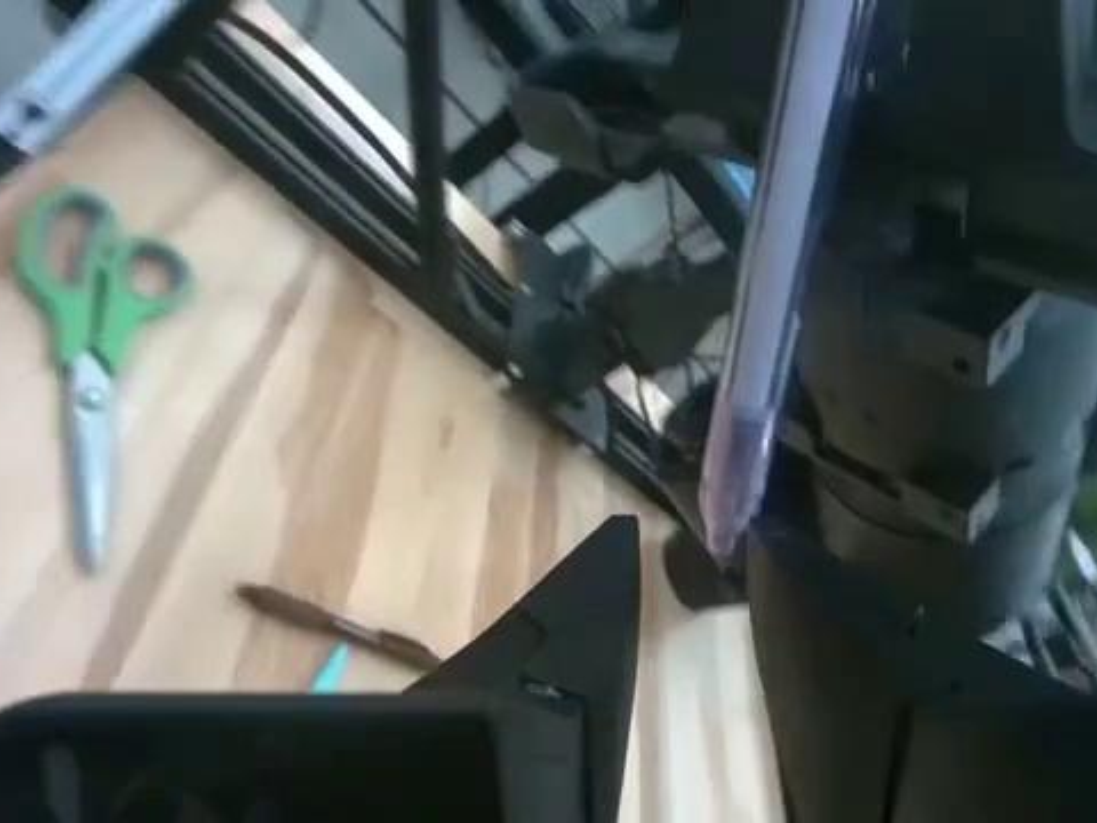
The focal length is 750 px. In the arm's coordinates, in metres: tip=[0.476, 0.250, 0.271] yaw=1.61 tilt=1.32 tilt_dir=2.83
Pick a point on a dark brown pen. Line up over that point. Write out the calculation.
Dark brown pen: pixel (279, 604)
Where the gripper would land: left of the picture
Error right in the picture: about 0.078 m
Error up in the picture: about 0.125 m
Picture right, in the arm's axes = (cos(yaw), sin(yaw)) = (cos(1.61), sin(1.61)) = (-0.039, 0.999)
Picture up, in the arm's axes = (-sin(yaw), cos(yaw)) = (-0.999, -0.039)
Move = error right * picture right + error up * picture up = 0.078 * (-0.039, 0.999) + 0.125 * (-0.999, -0.039) = (-0.128, 0.073) m
Goal = tip + move = (0.476, 0.250) + (-0.128, 0.073) = (0.348, 0.323) m
Length of the move = sqrt((-0.128)^2 + 0.073^2) = 0.147 m
Lined up to begin with (within 0.02 m)? 0.147 >= 0.02, so no
